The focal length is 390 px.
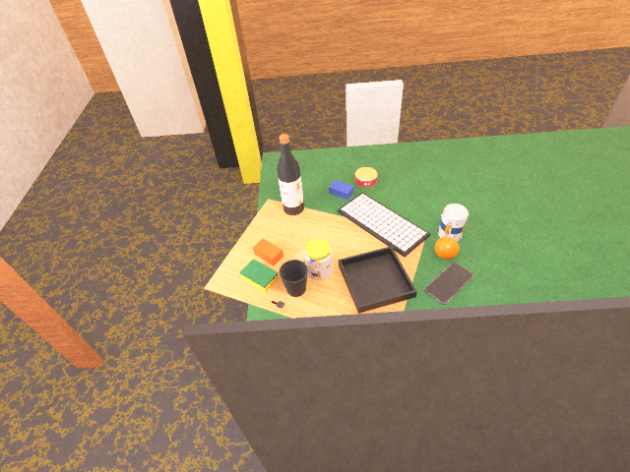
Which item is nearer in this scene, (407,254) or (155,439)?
(407,254)

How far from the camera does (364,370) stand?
0.778 m

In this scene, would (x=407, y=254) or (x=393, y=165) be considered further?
(x=393, y=165)

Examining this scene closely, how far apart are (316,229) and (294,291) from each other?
288 mm

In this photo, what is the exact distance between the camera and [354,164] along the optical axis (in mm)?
1588

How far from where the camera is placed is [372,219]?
1.348 metres

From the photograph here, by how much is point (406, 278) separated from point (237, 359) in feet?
1.995

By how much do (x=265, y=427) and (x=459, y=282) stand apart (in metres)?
0.669

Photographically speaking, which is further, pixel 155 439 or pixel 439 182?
pixel 155 439

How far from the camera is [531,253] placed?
1225 millimetres

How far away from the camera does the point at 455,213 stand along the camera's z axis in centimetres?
120.8

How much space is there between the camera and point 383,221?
133.4 centimetres

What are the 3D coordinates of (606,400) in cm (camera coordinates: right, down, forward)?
(70.1, 39.6, 94.8)

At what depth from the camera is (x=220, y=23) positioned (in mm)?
2138

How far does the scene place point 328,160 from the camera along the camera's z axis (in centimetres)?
161.7

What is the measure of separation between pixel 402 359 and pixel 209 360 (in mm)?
360

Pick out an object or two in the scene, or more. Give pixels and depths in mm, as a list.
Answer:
- tray (376, 279): 1188 mm
- can (365, 176): 1477 mm
- sponge (259, 275): 1192 mm

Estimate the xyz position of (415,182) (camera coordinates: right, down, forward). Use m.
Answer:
(0.381, -0.203, 1.490)
